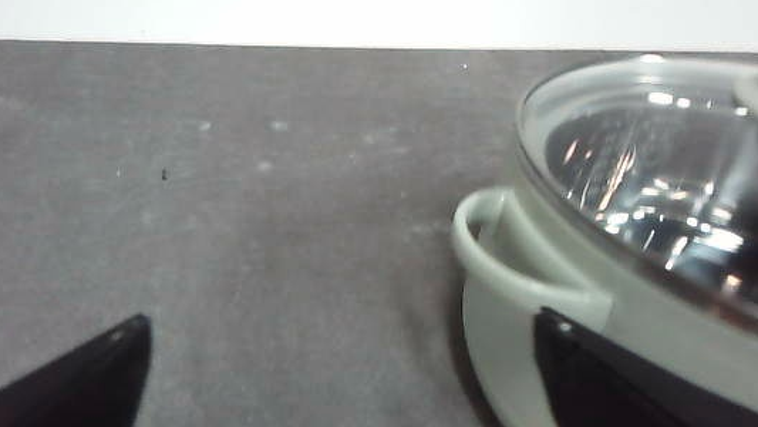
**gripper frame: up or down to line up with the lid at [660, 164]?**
down

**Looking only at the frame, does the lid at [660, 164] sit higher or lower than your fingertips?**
higher

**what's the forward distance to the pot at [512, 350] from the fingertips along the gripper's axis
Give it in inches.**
4.8 in

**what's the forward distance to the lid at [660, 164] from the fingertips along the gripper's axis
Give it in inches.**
9.6 in

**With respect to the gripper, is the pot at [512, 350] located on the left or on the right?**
right

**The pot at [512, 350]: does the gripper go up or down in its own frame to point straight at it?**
down

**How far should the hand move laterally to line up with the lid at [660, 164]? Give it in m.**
0.184 m to the right

